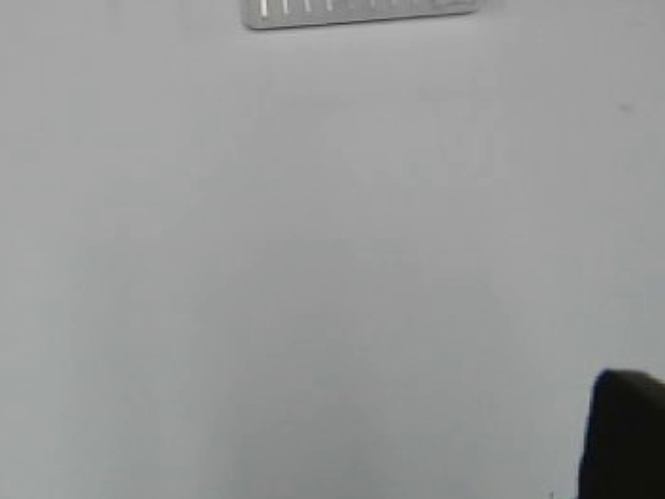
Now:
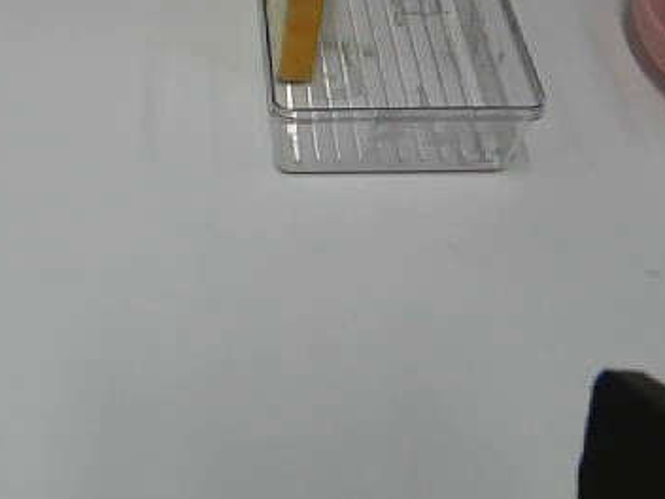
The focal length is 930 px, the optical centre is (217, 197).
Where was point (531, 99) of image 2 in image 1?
out of view
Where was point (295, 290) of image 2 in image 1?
[269, 150]
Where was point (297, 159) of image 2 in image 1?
[265, 16]
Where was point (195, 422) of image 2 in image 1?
[175, 286]
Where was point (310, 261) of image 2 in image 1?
[283, 120]
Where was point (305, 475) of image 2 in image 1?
[283, 330]
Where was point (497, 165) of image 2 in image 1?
[471, 6]
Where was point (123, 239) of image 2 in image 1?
[94, 109]
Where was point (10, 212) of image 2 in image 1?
out of view
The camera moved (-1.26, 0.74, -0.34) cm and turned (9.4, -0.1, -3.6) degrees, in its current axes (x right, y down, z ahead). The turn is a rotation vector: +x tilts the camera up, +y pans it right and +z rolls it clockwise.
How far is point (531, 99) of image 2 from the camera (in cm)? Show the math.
In image 1: out of view, so can't triangulate
Depth by eye ≈ 45.1 cm
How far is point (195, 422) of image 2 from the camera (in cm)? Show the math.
In image 1: (175, 286)
Lens distortion: small
Corrected for the turn = (175, 286) rotated by (-9.4, 0.1, 3.6) degrees = (165, 441)
Parallax in x = 165 − 195 = -30 px
Pixels from centre = 165 − 217 = -52 px
Depth = (focal length × move right − pixels from centre × move ahead) ÷ parallax = (930 × (-1.26) − (-52) × (-0.34)) ÷ (-30) = (-1171.8 − 17.68) ÷ (-30) = -1189.48 ÷ (-30) = 39.6 cm
